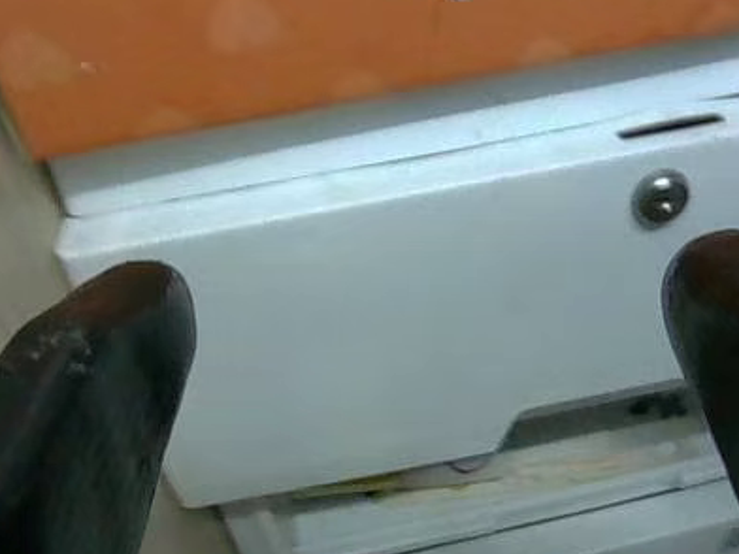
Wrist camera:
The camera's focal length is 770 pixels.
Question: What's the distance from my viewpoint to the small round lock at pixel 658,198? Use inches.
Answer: 10.3

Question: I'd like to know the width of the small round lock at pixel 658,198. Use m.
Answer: 0.020

